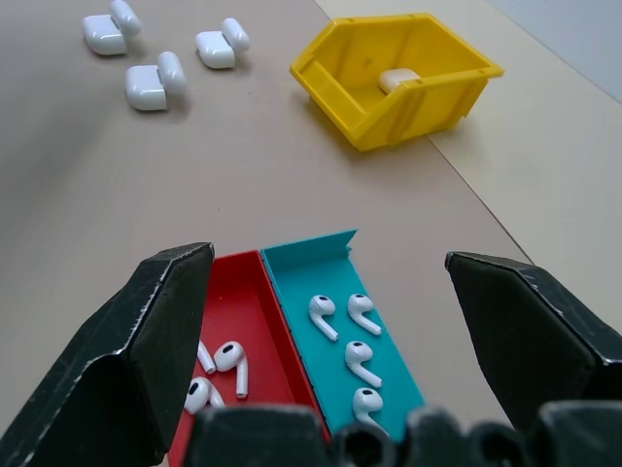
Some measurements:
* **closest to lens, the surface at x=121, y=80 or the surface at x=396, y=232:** surface at x=396, y=232
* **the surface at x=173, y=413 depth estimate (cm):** 7
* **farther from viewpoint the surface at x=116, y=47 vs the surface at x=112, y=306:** surface at x=116, y=47
